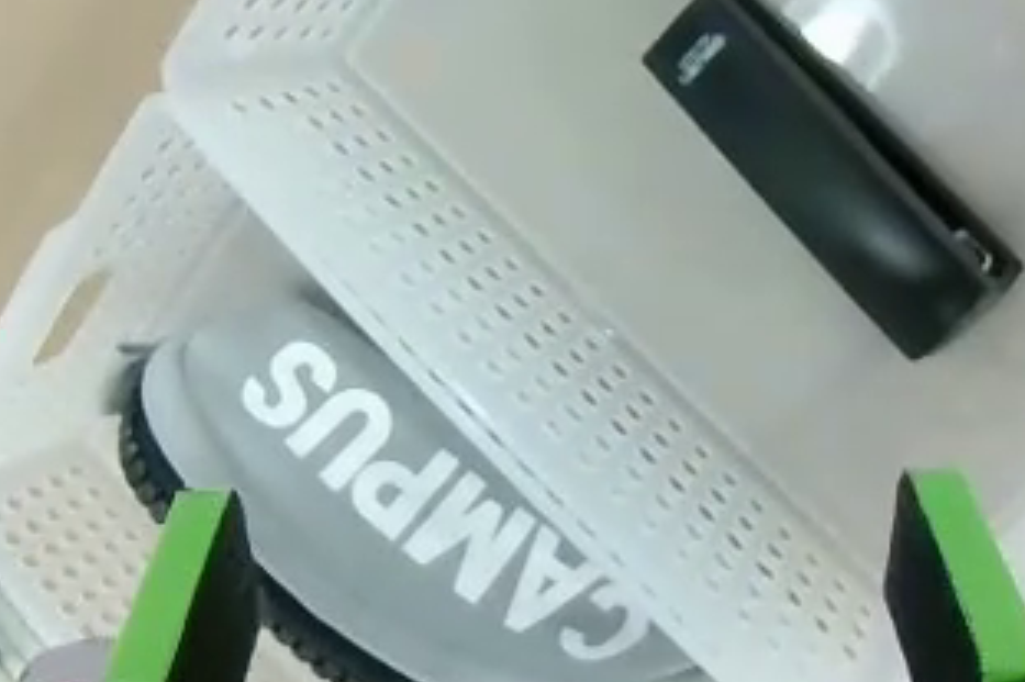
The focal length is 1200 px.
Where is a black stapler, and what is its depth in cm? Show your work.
Position in the image: (835, 169)
Edges: (681, 14), (975, 321)
Span in the image = sqrt((975 - 681)^2 + (321 - 14)^2) = 425 px
Real span ≈ 10.9 cm
Distance = focal length * real span / span in the image = 1200 * 10.9 / 425 = 30.8 cm
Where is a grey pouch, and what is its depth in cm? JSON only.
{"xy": [423, 535], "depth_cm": 36.0}
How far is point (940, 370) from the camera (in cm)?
33.7
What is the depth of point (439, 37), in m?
0.384
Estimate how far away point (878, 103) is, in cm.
33.4
